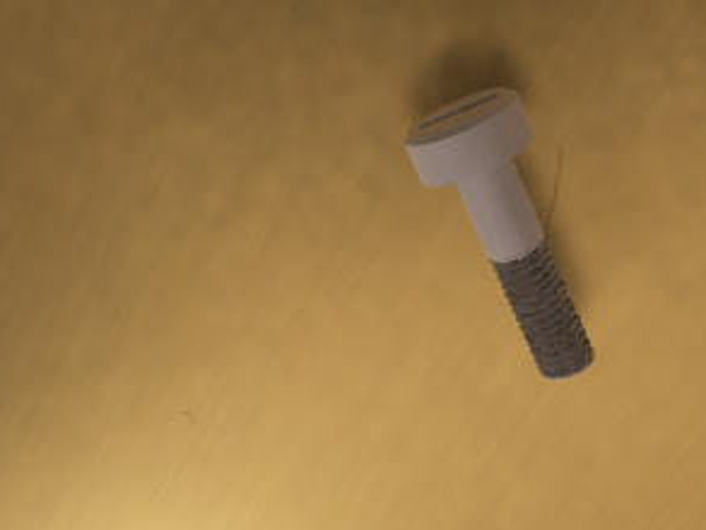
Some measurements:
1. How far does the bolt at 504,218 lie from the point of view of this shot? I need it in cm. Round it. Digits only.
19
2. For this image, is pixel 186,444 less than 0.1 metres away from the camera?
no
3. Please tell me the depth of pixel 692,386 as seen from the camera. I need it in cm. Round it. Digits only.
22
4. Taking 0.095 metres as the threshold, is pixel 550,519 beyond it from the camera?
yes
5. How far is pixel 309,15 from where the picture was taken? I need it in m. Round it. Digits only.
0.20
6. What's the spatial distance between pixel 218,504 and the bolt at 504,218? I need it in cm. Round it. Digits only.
10
